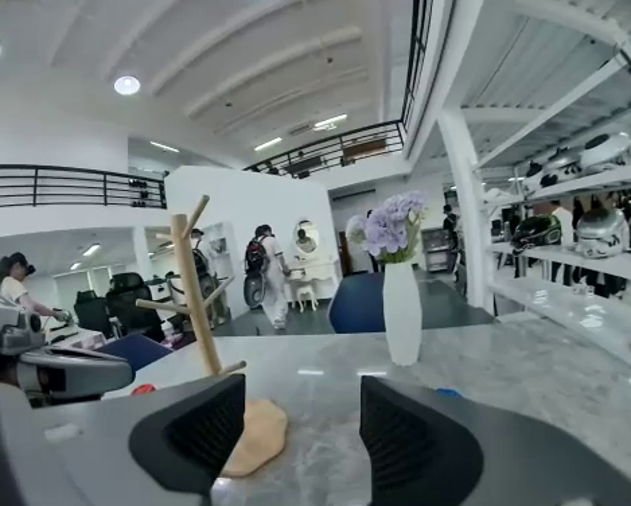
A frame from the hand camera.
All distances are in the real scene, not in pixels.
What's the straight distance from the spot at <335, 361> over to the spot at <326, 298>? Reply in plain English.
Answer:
About 2.9 m, straight-line.
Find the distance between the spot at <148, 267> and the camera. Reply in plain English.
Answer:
About 3.6 m from the camera.
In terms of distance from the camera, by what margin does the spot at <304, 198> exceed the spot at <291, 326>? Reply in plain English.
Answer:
by 0.8 m
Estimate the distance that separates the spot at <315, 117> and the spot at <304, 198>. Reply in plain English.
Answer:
About 5.3 m.
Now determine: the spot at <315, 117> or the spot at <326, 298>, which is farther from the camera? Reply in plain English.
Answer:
The spot at <315, 117> sits farther back.
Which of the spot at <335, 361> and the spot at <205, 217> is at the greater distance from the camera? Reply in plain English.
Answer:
The farther one is the spot at <205, 217>.
